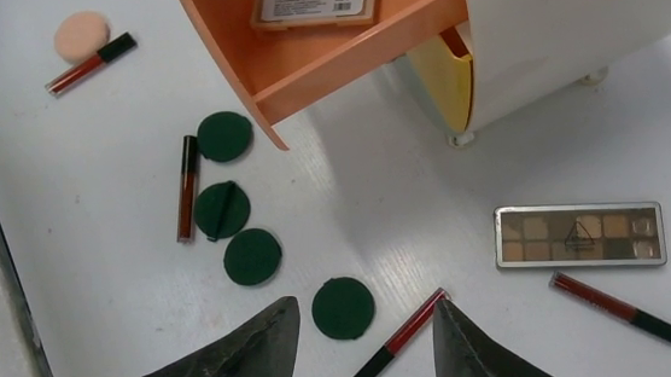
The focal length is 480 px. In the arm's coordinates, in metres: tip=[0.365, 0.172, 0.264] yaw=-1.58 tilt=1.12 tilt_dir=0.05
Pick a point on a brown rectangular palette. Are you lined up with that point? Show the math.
Brown rectangular palette: at (566, 235)
Where the gripper would land if lowered straight down: (414, 347)
Error right in the picture ~ 0.125 m
Error up in the picture ~ 0.089 m
Picture right, in the arm's axes = (cos(yaw), sin(yaw)) = (cos(-1.58), sin(-1.58)) = (-0.009, -1.000)
Picture up, in the arm's axes = (-sin(yaw), cos(yaw)) = (1.000, -0.009)
Move = error right * picture right + error up * picture up = 0.125 * (-0.009, -1.000) + 0.089 * (1.000, -0.009) = (0.088, -0.126) m
Target = tip + move = (0.365, 0.172) + (0.088, -0.126) = (0.453, 0.046) m
Length of the move = sqrt(0.088**2 + (-0.126)**2) = 0.154 m
Lined up (within 0.02 m)? 0.154 >= 0.02, so no
